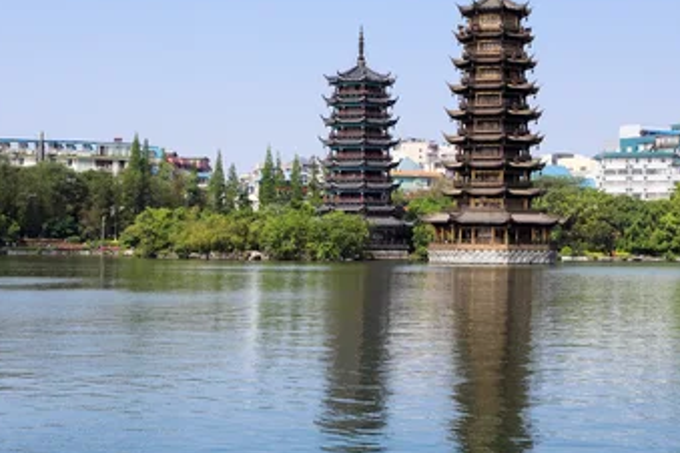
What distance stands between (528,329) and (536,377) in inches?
499

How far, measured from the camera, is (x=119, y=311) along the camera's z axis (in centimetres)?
4768

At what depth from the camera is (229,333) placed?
3852cm

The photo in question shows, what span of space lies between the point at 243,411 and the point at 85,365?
791 cm

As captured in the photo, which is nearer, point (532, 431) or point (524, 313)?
point (532, 431)

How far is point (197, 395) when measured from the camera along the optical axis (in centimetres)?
2527

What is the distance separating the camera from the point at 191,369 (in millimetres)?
29361

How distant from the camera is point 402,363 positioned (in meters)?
30.4

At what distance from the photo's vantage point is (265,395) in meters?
25.3

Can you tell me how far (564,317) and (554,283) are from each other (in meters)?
27.2

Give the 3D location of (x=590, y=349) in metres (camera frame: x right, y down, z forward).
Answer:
(6.76, 3.33, 34.23)

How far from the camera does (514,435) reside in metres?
20.8

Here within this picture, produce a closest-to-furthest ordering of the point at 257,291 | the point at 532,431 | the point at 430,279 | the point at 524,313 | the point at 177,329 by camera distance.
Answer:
the point at 532,431 < the point at 177,329 < the point at 524,313 < the point at 257,291 < the point at 430,279

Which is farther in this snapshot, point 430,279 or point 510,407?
point 430,279

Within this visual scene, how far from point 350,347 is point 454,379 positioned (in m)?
7.02

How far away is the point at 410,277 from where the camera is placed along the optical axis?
78.5 m

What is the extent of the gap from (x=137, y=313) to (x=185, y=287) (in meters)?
19.1

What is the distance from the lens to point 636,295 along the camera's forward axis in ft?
198

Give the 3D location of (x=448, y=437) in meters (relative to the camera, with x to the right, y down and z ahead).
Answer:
(1.74, 3.39, 20.53)

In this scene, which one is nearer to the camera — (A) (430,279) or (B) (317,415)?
(B) (317,415)

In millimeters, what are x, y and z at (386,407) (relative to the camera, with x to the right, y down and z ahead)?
(857, 3351, 23679)

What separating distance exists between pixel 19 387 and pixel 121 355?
6089mm

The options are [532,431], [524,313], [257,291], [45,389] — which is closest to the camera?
[532,431]
